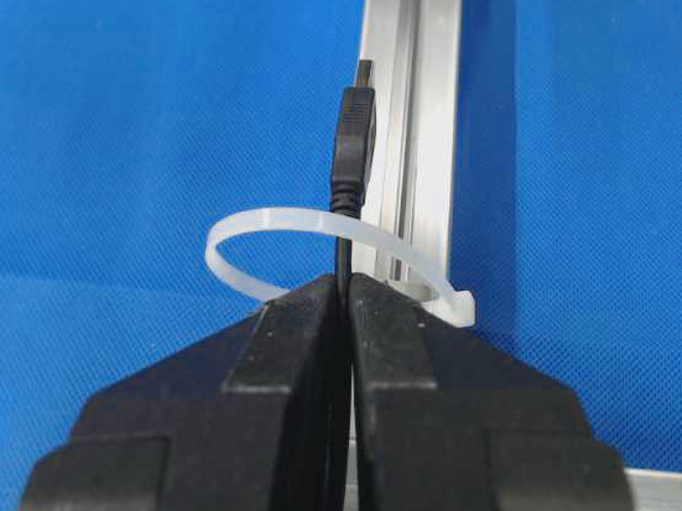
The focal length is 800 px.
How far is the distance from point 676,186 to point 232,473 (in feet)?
0.706

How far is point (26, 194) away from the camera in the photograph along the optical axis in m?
0.247

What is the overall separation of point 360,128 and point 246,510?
0.114 metres

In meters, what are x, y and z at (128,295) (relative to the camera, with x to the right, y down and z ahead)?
(-0.061, 0.011, 0.231)

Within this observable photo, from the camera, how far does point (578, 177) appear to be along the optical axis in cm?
24.9

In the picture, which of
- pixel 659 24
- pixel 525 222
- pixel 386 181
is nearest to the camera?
pixel 386 181

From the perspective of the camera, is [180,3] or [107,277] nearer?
[107,277]

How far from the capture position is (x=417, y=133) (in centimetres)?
22.6

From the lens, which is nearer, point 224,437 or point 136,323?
point 224,437

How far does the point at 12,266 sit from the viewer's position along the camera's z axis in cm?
23.6

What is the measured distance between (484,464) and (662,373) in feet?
0.550

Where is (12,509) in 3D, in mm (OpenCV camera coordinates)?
(-83, 64, 203)

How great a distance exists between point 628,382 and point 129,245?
14.7cm

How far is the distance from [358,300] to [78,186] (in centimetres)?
14.8

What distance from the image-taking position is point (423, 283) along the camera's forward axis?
0.198 meters

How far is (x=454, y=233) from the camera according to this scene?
0.240 metres

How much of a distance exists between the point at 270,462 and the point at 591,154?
8.20 inches

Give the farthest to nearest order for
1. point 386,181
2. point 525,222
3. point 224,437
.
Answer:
1. point 525,222
2. point 386,181
3. point 224,437

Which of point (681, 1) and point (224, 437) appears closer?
point (224, 437)

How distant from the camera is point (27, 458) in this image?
0.209 m

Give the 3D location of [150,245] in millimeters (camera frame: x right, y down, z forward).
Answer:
(-56, -3, 239)

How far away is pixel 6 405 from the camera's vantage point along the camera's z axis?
216 mm

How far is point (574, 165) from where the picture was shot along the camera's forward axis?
0.823ft
